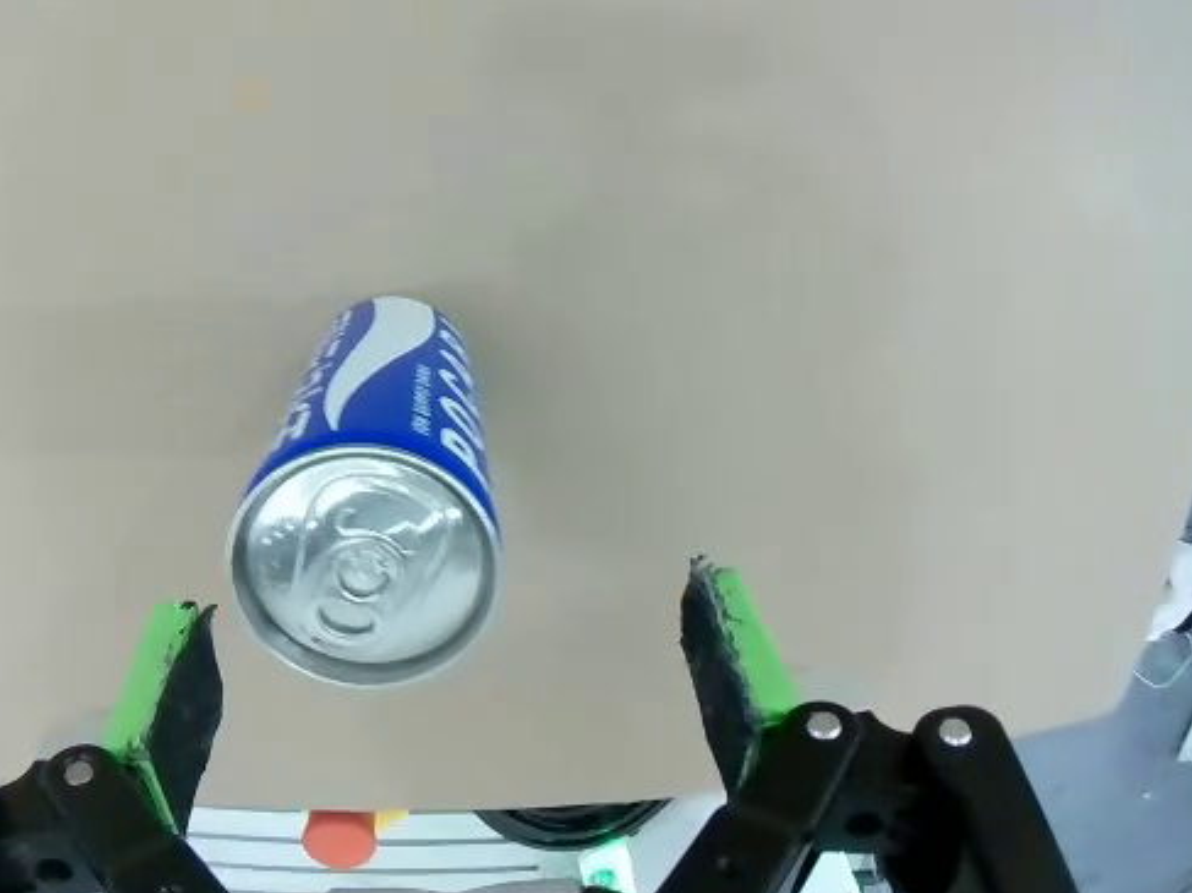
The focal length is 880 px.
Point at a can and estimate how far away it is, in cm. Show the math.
Position in the image: (365, 527)
Edge pixels: (248, 490), (490, 490)
Apparent size = 490 - 248 = 242 px
Physical size ≈ 4.5 cm
Depth = focal length × physical size / apparent size = 880 × 4.5 / 242 = 16.4 cm
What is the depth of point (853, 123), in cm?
27.2
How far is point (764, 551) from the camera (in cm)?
31.4
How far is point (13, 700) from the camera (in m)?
0.323
